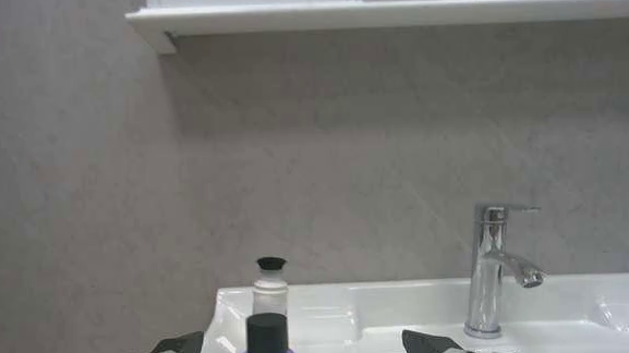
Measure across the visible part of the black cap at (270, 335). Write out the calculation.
Physical span: about 3.2 cm
Edges: (246, 335), (287, 335)
Span in pixels = 287 - 246 = 41 px
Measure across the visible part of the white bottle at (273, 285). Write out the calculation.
Physical span: about 3.5 cm
Edges: (254, 285), (287, 286)
Span in pixels = sqrt((287 - 254)^2 + (286 - 285)^2) = 33 px
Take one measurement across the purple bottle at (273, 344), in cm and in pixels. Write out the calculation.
Physical span: about 3.3 cm
Edges: (246, 344), (288, 344)
Span in pixels = 288 - 246 = 42 px
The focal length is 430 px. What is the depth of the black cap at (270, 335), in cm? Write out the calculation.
Depth = focal length * physical span / span in pixels = 430 * 3.2 / 41 = 33.6 cm
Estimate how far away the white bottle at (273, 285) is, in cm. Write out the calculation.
Depth = focal length * physical span / span in pixels = 430 * 3.5 / 33 = 45.6 cm
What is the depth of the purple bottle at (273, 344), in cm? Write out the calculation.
Depth = focal length * physical span / span in pixels = 430 * 3.3 / 42 = 33.8 cm
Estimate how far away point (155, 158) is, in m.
0.662
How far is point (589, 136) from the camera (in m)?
0.654
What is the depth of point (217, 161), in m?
0.662
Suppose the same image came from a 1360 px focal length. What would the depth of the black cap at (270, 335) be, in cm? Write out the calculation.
Depth = focal length * physical span / span in pixels = 1360 * 3.2 / 41 = 106.1 cm
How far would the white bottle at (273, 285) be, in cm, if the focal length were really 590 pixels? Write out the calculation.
Depth = focal length * physical span / span in pixels = 590 * 3.5 / 33 = 62.6 cm
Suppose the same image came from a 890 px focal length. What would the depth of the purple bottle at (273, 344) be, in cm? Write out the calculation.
Depth = focal length * physical span / span in pixels = 890 * 3.3 / 42 = 69.9 cm
